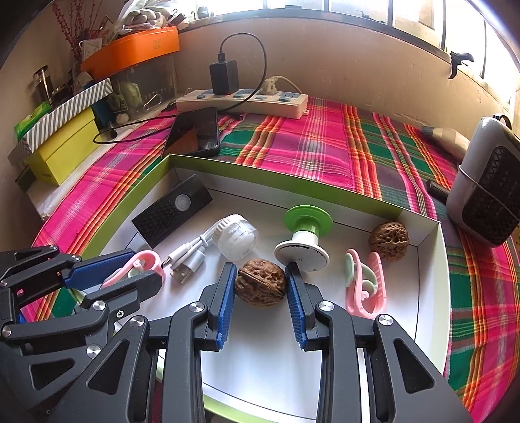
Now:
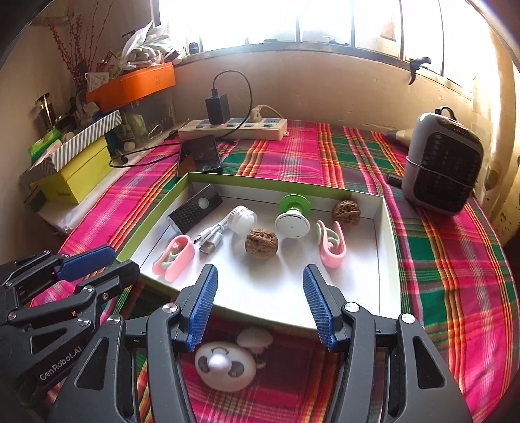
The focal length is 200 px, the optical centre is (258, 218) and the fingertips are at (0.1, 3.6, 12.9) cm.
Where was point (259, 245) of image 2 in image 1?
[257, 291]
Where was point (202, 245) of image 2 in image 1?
[174, 268]
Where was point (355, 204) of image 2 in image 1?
[404, 229]
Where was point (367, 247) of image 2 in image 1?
[406, 290]
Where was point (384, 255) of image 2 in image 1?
[429, 306]
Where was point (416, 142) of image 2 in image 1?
[477, 153]
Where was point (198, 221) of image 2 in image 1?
[174, 228]
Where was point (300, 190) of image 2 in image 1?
[322, 194]
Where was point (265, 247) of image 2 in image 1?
[266, 295]
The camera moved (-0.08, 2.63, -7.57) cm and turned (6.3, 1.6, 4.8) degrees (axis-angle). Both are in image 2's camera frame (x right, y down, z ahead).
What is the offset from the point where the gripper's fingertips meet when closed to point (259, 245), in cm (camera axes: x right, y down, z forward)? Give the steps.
In image 1: (257, 291)
Lens distortion: small
With the camera's turn undone = (257, 291) rotated by (-6.3, -1.6, -4.8) degrees = (259, 317)
Shift in y = 317 - 245 = 72 px
Pixels from centre = 317 - 218 = 99 px
Depth = (focal length · move down - pixels from centre · move ahead) / shift = (200 · 2.63 - 99 · (-7.57)) / 72 = (526 - (-749.43)) / 72 = 1275.43 / 72 = 17.7 cm
Right of the camera = (x - centre x) · depth / focal length = (259 - 258) · 17.7 / 200 = 0.1 cm
Down from the camera = (y - centre y) · depth / focal length = (245 - 218) · 17.7 / 200 = 2.4 cm
Offset = (right, down, depth) - fingertips = (0.1, 2.4, 17.7) - (0.1, 3.6, 12.9) = (0.0, -1.2, 4.8) cm
If I closed now, would that point be between the fingertips? no
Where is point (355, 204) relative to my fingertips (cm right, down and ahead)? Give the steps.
In image 1: (404, 229)
Lens distortion: too large to triangulate
Estimated depth ≈ 19.2 cm
Right of the camera ≈ 10.1 cm
Down from the camera ≈ -1.5 cm
Offset = (right, down, depth) - fingertips = (10.1, -1.5, 19.2) - (0.1, 3.6, 12.9) = (10.0, -5.1, 6.3) cm
If I closed now, would that point be between the fingertips? no
